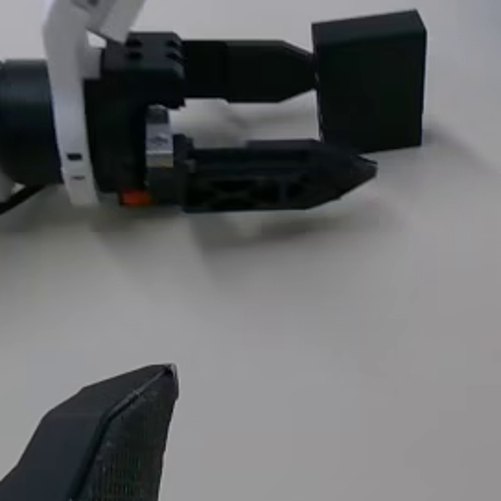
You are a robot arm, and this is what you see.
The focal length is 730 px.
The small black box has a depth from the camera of 30 centimetres.
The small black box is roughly 5 centimetres across.
